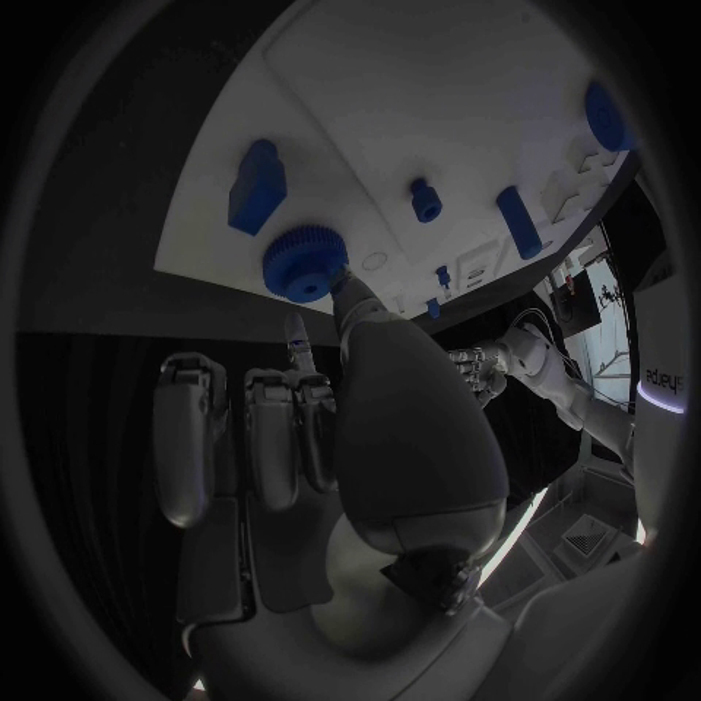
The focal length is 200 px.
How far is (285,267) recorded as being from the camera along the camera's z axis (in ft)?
0.380

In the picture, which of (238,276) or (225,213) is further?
(238,276)

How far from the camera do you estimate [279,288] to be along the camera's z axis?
13.0 centimetres

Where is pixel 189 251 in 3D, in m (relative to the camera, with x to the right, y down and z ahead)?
(-0.089, -0.045, 0.087)

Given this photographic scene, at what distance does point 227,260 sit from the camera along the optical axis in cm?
10.7

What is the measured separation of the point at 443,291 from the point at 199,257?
307 millimetres

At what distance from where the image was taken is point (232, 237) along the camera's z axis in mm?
94

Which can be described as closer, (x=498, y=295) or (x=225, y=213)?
(x=225, y=213)

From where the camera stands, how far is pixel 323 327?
28.7cm

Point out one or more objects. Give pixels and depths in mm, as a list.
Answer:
- gear (304,263): 115 mm
- blue block (257,186): 50 mm

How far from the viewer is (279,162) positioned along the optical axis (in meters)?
0.057

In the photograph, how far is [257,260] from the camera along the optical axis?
0.118 meters

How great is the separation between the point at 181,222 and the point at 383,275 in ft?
0.538

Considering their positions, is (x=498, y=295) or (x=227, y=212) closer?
(x=227, y=212)

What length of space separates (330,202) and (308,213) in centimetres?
1.3

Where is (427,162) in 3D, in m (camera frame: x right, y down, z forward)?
(0.039, -0.070, 0.072)

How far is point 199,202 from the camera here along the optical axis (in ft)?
0.216

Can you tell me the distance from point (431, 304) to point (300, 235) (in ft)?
0.869
